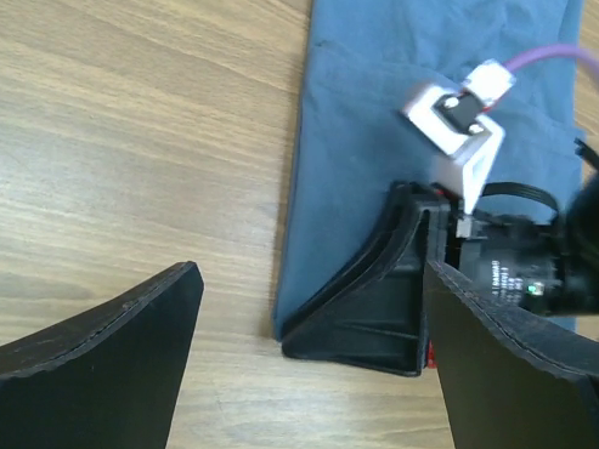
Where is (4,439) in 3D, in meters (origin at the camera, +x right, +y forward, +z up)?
(-0.038, 0.064, -0.028)

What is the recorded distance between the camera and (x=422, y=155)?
34.3cm

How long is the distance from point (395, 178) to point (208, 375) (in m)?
0.179

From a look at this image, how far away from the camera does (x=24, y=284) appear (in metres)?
0.248

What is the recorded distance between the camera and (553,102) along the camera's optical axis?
0.416 meters

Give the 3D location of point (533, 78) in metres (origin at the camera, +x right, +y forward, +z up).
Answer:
(0.208, 0.405, 0.130)

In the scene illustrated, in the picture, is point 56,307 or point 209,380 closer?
point 56,307

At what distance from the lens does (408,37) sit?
345 millimetres

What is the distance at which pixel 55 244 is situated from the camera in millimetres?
255

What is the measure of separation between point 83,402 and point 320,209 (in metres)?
0.237

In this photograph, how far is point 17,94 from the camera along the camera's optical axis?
25.2cm

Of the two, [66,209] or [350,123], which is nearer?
[66,209]

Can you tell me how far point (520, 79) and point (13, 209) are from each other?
38.7 cm

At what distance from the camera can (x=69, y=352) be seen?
83 millimetres

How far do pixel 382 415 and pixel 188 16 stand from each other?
0.949ft

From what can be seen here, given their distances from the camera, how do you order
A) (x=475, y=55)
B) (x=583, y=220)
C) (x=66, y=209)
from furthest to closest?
(x=475, y=55) > (x=66, y=209) > (x=583, y=220)

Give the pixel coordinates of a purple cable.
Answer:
(558,50)

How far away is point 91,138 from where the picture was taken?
0.868 ft
